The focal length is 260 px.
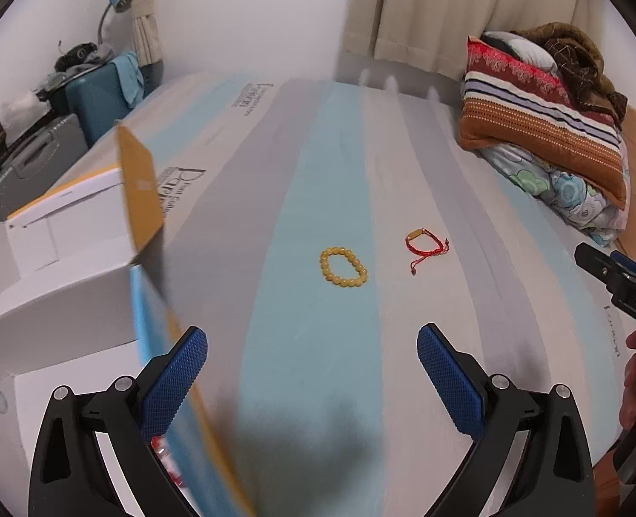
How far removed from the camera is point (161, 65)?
80.5 cm

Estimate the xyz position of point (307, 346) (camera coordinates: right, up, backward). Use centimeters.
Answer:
(-1.1, -9.5, -27.2)

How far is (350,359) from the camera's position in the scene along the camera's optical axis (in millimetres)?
267

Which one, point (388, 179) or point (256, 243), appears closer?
point (256, 243)

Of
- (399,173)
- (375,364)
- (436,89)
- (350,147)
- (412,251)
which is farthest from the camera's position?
(436,89)

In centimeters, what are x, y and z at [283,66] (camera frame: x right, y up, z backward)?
(-13.8, 80.6, -87.8)

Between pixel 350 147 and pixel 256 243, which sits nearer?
pixel 256 243

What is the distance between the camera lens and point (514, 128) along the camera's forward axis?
0.55m

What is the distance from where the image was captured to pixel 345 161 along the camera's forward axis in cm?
54.6

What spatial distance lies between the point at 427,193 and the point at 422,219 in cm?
10.3

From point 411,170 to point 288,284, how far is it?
0.42 m

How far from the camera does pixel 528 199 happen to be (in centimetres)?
61.3

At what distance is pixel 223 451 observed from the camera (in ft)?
0.62

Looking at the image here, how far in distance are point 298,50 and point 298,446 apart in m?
1.21

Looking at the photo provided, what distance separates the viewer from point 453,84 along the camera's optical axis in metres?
0.86

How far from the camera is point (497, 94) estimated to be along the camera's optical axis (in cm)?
55.2

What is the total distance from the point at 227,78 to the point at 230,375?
1076 millimetres
